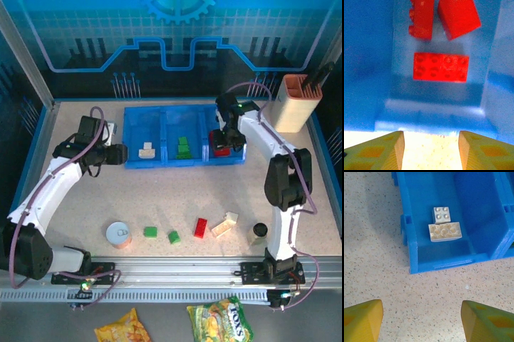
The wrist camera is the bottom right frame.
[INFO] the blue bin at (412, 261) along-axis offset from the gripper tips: 10.4 centimeters
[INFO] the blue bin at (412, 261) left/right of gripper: left
